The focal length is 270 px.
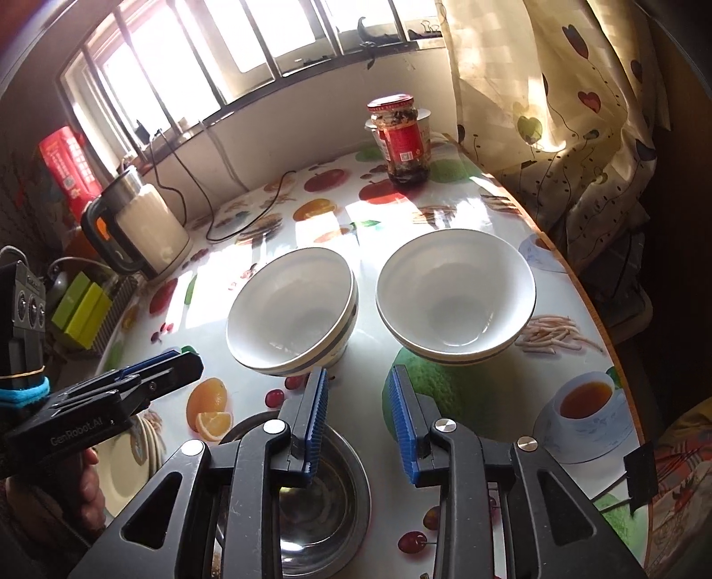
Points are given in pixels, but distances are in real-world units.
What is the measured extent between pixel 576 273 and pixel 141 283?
990 mm

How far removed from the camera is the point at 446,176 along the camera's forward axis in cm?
37.0

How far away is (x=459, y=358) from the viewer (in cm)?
14.5

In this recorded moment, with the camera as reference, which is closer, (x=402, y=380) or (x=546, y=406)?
(x=402, y=380)

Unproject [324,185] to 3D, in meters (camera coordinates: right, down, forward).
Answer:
(-0.057, -0.217, 0.472)

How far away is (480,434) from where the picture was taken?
16.1 cm

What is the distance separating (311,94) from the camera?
44.8 centimetres

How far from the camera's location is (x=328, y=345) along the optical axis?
168 millimetres

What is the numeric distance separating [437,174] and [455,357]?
1.108ft

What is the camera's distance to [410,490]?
0.153 m

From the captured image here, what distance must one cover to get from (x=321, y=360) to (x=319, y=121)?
1.773 ft

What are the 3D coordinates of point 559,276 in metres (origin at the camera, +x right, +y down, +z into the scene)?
(0.195, -0.026, 0.209)

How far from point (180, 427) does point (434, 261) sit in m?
0.311

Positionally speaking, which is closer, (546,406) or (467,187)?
(546,406)

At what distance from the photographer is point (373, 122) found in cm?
32.0

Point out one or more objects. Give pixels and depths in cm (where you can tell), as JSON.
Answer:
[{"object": "steel bowl", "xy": [312, 499], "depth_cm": 16.5}, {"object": "bench", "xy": [490, 232]}]

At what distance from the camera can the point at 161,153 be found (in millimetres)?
486

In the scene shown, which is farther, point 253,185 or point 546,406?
point 253,185
